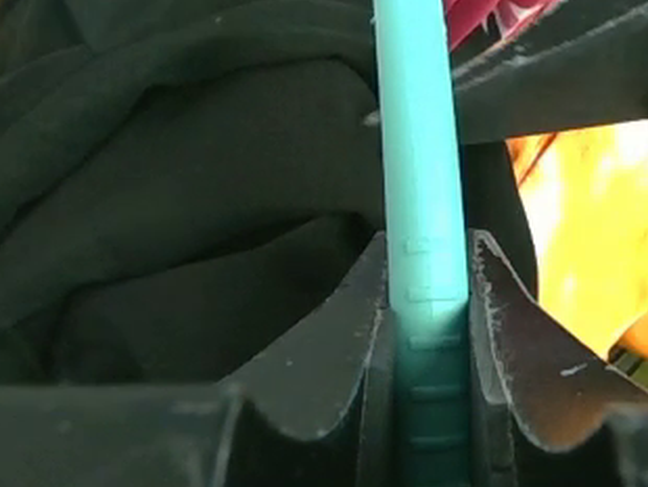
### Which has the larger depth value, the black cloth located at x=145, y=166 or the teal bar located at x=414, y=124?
The black cloth

